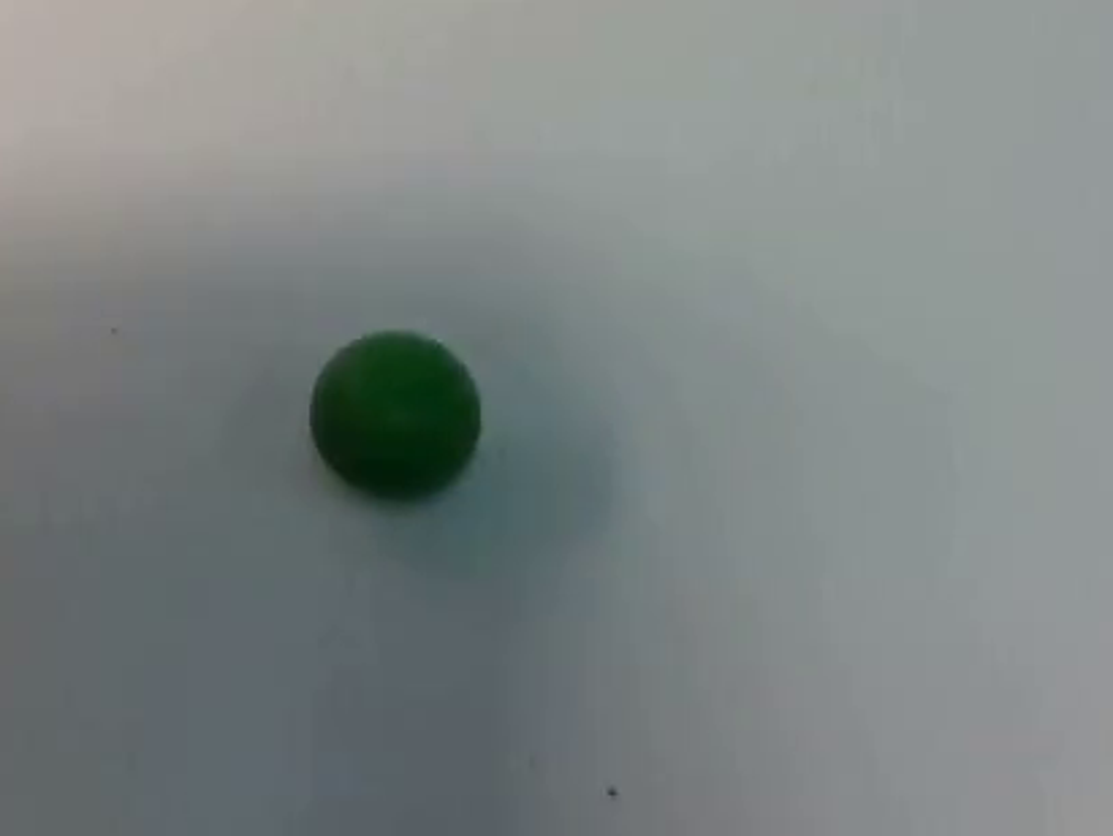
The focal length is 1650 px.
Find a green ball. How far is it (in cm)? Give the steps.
Position in the image: (397, 422)
Endpoints: (336, 355), (457, 476)
Size in pixels = sqrt((457 - 336)^2 + (476 - 355)^2) = 171 px
Physical size: about 4.3 cm
Distance from the camera = focal length * physical size / size in pixels = 1650 * 4.3 / 171 = 41.5 cm
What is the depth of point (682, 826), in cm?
39.5
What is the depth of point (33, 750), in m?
0.41
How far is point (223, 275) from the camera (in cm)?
47.1
